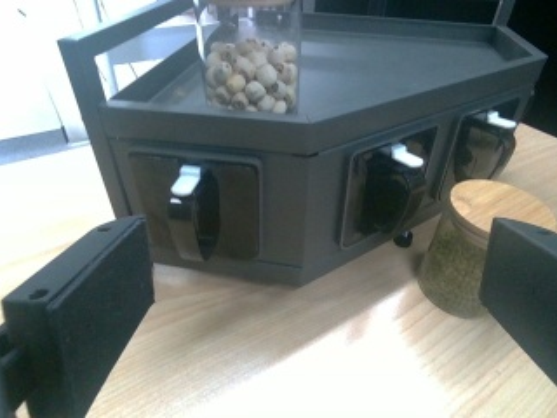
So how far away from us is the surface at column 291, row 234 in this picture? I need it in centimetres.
25.0
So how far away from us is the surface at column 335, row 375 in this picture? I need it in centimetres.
24.7
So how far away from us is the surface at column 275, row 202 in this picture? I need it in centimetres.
23.6
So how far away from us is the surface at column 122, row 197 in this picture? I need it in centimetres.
25.6
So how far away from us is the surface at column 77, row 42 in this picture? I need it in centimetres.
19.7
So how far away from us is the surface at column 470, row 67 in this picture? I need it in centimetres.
34.9
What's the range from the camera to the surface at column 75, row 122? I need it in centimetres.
175.9
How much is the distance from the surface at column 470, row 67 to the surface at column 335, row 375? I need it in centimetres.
29.9
